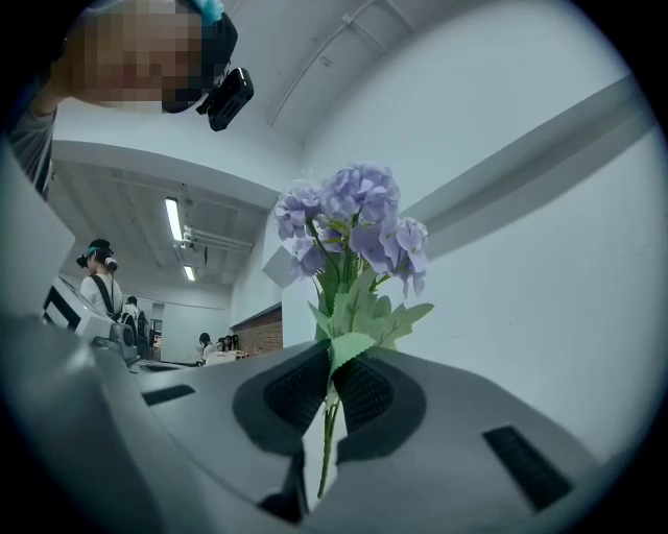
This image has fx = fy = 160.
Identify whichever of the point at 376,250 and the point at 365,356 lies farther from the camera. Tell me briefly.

I think the point at 376,250.

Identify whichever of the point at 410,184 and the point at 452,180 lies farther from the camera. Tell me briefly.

I think the point at 410,184.

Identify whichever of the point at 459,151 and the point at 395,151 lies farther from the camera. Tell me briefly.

I think the point at 395,151.

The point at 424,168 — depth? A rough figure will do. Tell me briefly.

Maybe 226 millimeters.

